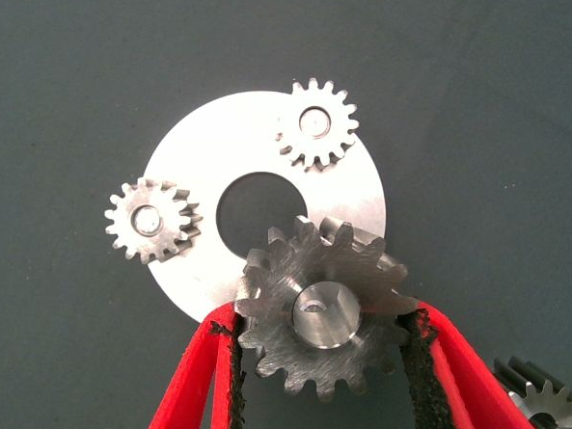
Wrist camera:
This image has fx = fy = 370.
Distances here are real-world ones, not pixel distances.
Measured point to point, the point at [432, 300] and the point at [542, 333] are 2.8 inches apart.
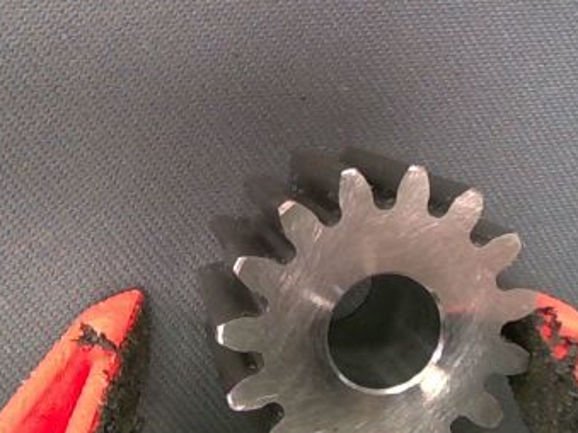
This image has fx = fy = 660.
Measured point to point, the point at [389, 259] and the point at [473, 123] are 1.3 inches apart.
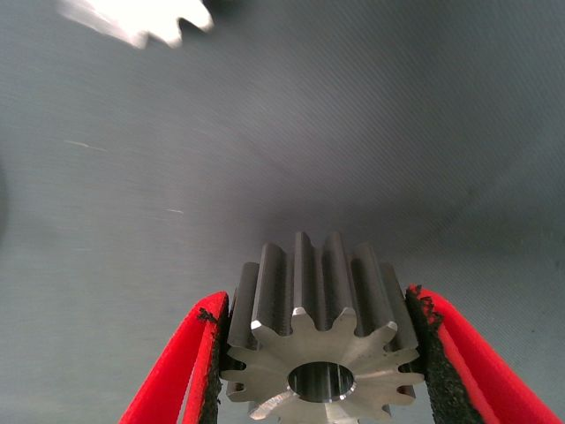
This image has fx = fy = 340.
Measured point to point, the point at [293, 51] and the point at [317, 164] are 1.4 inches apart.
